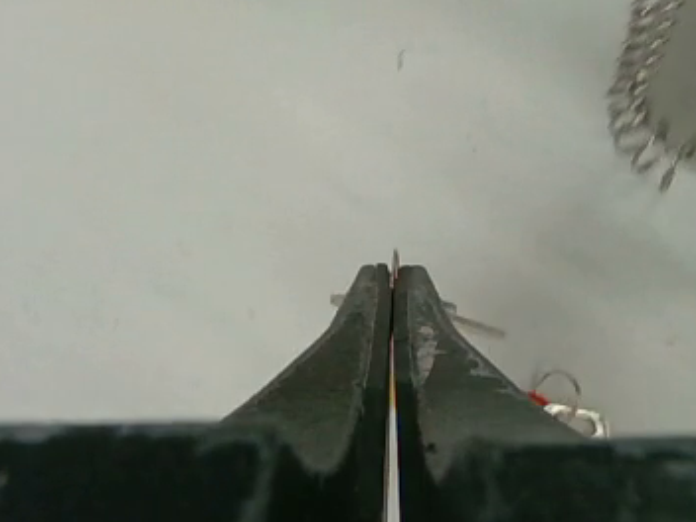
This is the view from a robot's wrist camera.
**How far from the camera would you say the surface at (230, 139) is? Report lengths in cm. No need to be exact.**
Around 34 cm.

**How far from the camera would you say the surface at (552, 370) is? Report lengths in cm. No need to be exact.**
Around 26 cm.

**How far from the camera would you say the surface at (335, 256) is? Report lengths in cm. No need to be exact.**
Around 30 cm.

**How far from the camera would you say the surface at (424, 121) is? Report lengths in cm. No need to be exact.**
Around 31 cm.

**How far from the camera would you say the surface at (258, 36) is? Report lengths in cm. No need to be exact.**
Around 35 cm.

